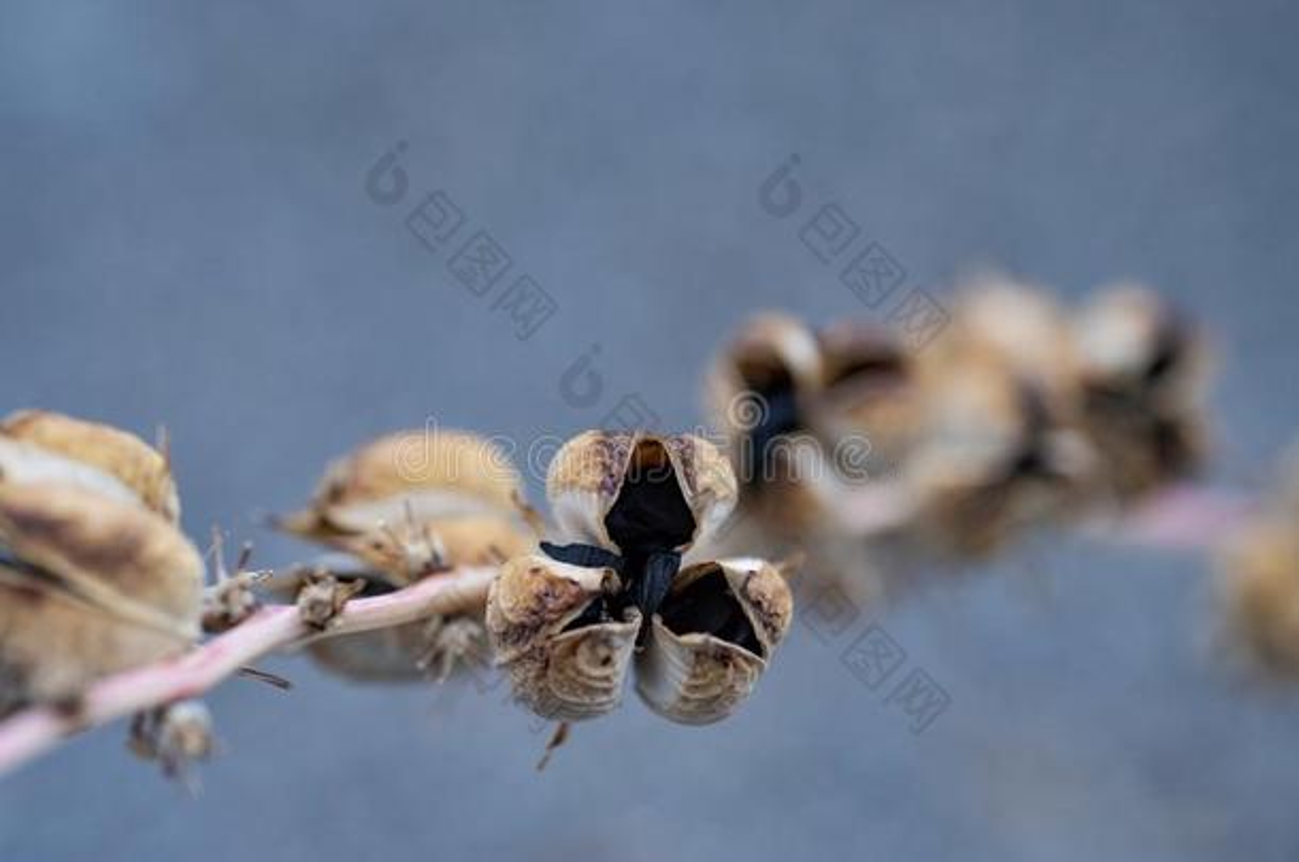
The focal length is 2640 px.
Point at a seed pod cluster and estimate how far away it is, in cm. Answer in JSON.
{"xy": [963, 413], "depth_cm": 27.4}
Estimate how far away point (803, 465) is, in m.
0.264
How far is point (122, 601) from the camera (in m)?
0.191
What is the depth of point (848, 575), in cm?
27.2
